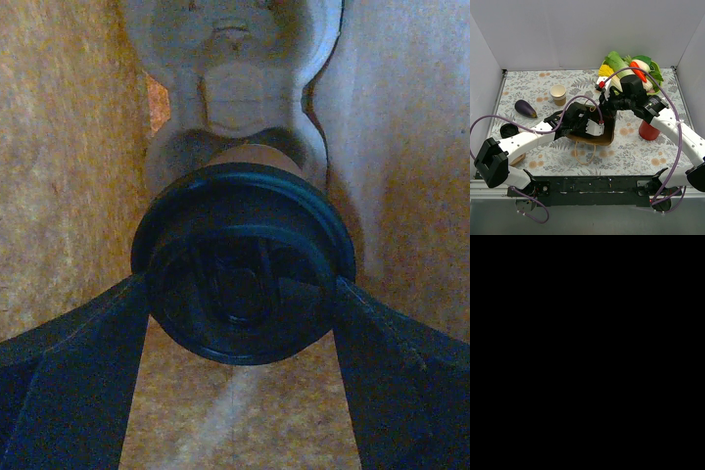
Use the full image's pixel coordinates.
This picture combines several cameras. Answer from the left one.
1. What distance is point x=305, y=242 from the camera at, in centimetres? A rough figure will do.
around 12 centimetres
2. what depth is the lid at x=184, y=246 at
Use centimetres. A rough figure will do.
around 12 centimetres
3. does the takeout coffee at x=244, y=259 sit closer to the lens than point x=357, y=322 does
no
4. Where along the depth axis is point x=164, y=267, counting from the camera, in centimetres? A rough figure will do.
around 13 centimetres
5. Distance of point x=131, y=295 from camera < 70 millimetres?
no
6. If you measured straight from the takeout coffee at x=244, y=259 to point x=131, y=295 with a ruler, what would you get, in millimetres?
around 40 millimetres
